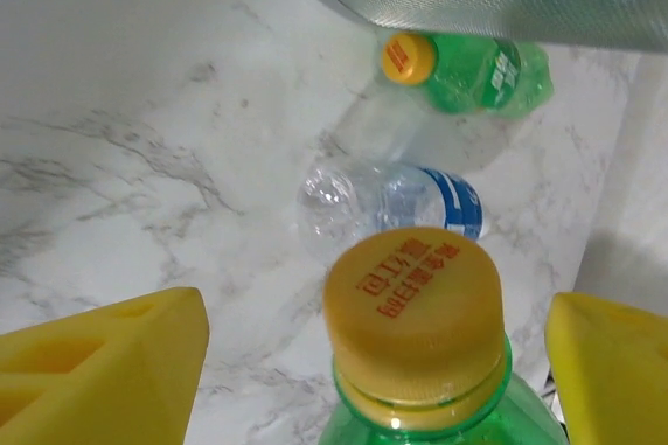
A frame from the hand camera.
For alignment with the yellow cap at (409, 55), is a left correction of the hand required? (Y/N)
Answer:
N
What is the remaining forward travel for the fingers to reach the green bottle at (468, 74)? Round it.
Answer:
approximately 21cm
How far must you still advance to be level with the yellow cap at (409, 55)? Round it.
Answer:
approximately 19cm
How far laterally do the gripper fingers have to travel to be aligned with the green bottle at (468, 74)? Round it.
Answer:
right: 6cm
